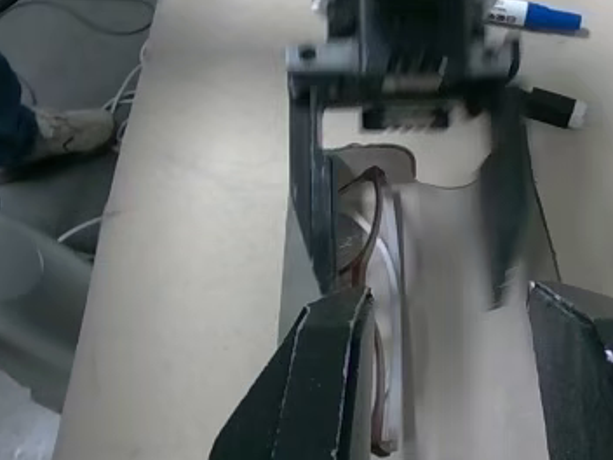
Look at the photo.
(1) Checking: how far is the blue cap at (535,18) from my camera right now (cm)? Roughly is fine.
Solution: It's 37 cm away.
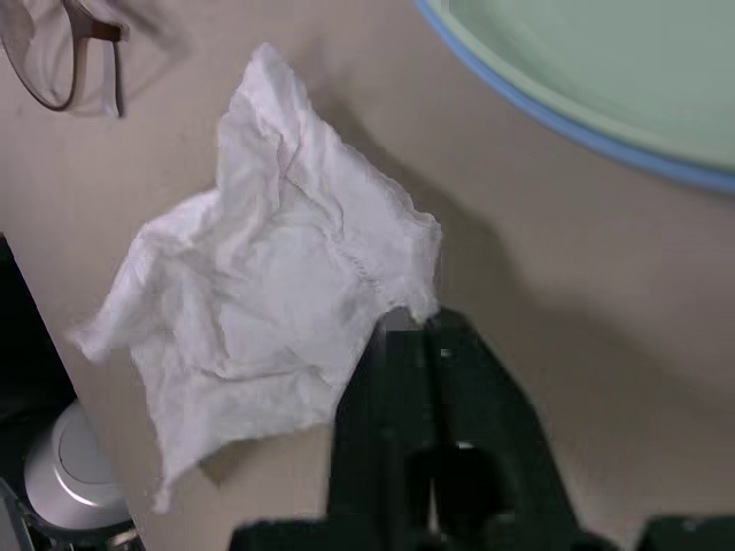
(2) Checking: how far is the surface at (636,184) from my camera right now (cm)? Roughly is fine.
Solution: It's 9 cm away.
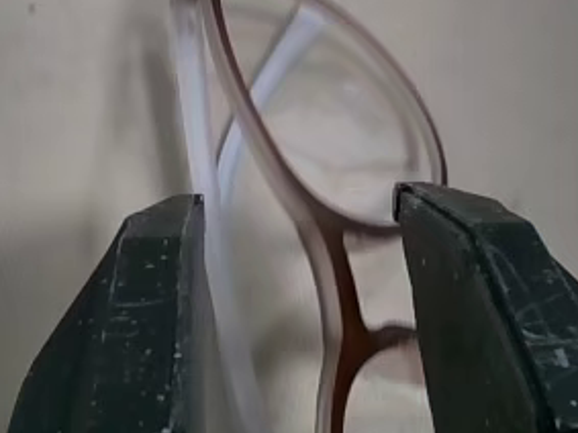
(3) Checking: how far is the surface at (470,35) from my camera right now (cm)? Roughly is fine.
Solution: It's 16 cm away.
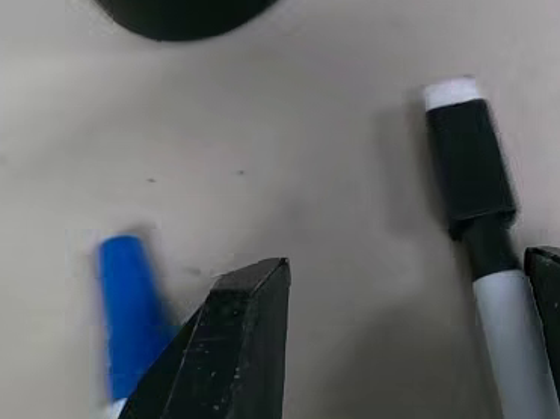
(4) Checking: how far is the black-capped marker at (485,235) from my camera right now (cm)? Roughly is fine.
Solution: It's 11 cm away.
